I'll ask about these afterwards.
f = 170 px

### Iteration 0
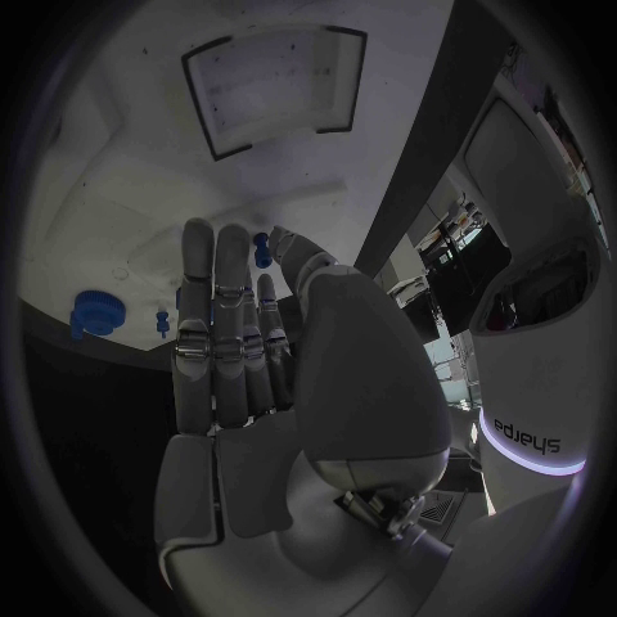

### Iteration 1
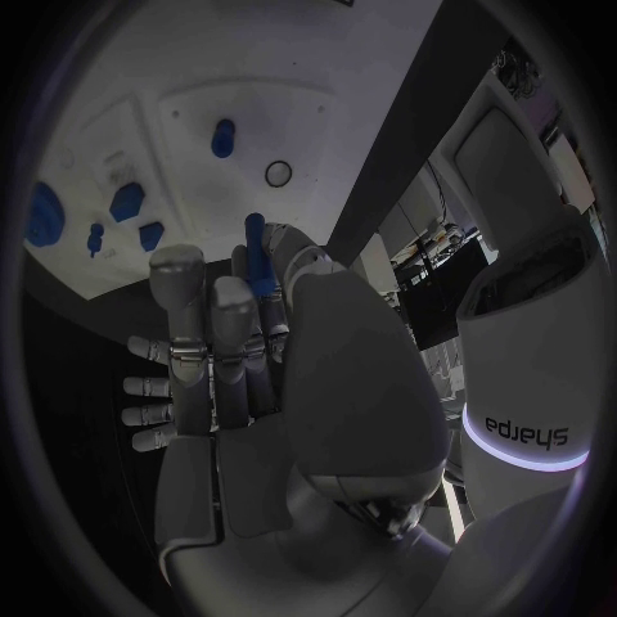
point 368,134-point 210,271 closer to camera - point 368,134
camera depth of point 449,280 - 76.1 centimetres
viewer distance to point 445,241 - 78.7 centimetres

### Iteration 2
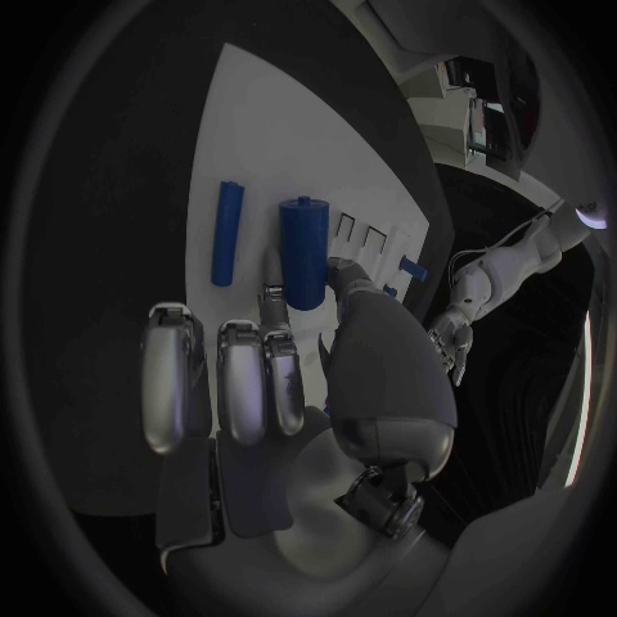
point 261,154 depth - 9.9 centimetres
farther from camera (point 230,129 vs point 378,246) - point 378,246
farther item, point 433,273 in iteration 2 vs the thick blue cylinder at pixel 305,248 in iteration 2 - point 433,273 in iteration 2
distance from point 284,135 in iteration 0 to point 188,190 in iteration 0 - 6.2 centimetres

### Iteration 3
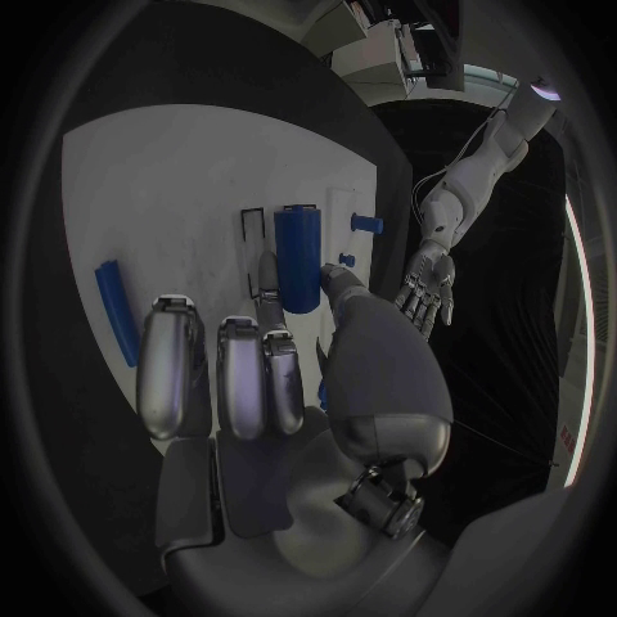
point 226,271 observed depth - 12.9 centimetres
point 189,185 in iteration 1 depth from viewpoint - 10.3 centimetres
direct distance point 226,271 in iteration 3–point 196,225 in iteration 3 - 3.8 centimetres
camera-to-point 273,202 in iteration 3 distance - 14.3 centimetres
